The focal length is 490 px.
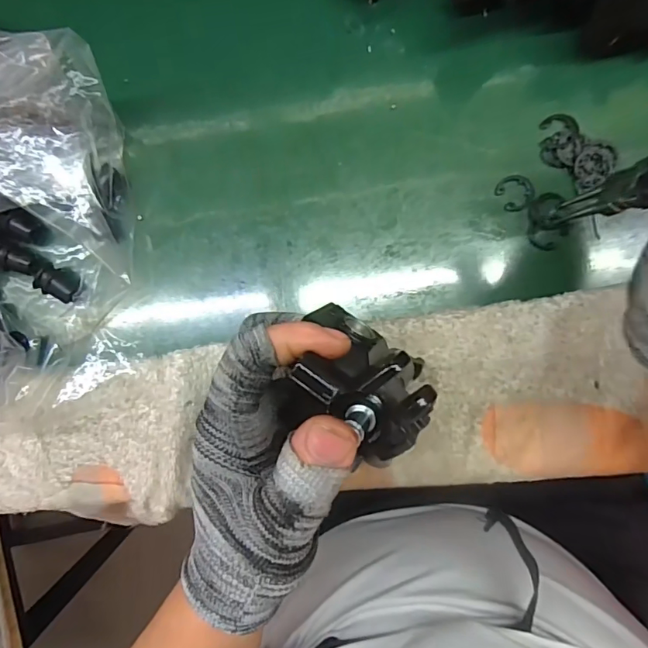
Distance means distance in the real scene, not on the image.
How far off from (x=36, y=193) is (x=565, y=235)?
0.958 ft

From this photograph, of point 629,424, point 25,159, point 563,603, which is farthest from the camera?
point 563,603

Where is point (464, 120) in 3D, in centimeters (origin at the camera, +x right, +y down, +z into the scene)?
(7.6, -11.6, 30.0)

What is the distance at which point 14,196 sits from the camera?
24.4 centimetres

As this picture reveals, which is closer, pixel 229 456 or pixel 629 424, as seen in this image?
pixel 229 456

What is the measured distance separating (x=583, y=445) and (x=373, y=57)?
244 mm

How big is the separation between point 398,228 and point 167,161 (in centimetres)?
14.3

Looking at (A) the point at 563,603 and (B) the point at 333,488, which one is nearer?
(B) the point at 333,488

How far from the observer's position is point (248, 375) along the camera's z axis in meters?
0.210

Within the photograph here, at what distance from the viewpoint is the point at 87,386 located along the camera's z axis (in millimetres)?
271

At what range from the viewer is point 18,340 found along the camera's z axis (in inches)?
10.09

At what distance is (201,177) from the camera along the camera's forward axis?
289 mm

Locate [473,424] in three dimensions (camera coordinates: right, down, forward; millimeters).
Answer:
(76, 54, 280)

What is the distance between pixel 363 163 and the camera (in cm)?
29.4

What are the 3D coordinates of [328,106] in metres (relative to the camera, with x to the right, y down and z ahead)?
(-0.001, -0.129, 0.298)

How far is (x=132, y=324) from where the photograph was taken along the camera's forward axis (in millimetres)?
285

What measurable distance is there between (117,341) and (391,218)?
0.578ft

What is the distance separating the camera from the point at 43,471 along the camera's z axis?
0.273 meters

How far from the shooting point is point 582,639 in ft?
0.979

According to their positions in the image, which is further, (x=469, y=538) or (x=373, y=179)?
(x=469, y=538)

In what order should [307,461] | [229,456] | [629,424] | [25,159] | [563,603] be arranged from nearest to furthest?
1. [307,461]
2. [229,456]
3. [25,159]
4. [629,424]
5. [563,603]

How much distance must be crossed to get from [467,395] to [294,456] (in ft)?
0.443

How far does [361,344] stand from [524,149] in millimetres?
153
